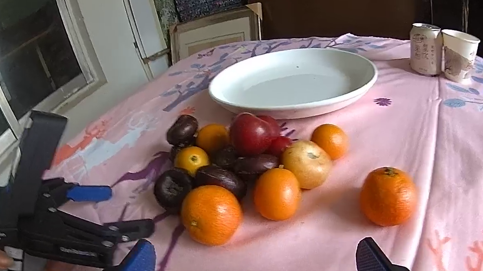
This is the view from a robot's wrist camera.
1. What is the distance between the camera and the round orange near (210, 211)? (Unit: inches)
6.8 in
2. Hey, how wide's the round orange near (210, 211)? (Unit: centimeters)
4.5 cm
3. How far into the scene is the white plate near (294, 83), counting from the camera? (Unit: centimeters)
39.2 cm
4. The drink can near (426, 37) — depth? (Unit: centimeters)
31.2 cm
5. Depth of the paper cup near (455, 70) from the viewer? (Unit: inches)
12.0 in
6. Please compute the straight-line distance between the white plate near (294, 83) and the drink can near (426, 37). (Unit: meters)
0.255 m
